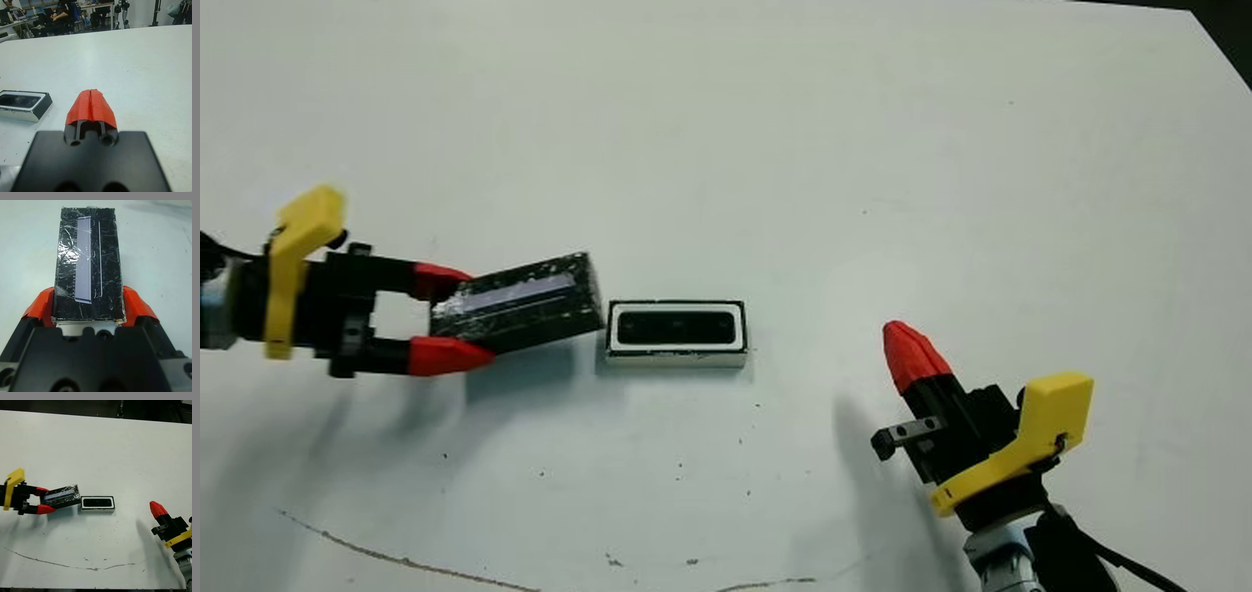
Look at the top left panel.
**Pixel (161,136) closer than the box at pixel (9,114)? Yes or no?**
Yes.

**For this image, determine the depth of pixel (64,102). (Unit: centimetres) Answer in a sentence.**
Pixel (64,102) lies at roughly 20.0cm from the camera.

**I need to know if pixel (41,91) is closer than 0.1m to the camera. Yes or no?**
No.

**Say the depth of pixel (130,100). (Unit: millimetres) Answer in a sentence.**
In camera coordinates, pixel (130,100) has a depth of 181mm.

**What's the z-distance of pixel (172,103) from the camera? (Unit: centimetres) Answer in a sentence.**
The estimated depth of pixel (172,103) from the camera is 16.6cm.

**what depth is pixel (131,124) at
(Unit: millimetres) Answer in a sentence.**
Relative to the camera, pixel (131,124) sits at a depth of 147mm.

